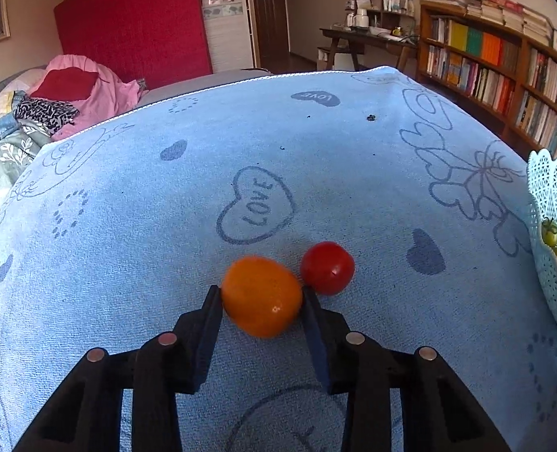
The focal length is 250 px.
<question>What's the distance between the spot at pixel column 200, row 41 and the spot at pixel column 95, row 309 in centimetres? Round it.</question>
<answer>about 301 cm</answer>
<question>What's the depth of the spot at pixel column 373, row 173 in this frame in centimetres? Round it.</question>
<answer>about 20 cm</answer>
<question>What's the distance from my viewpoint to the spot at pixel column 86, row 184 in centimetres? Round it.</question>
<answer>about 21 cm</answer>
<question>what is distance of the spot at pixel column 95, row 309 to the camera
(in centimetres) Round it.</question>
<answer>about 12 cm</answer>
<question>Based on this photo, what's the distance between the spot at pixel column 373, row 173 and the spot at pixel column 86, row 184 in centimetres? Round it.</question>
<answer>about 29 cm</answer>
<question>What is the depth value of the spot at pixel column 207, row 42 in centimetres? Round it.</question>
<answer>about 221 cm</answer>
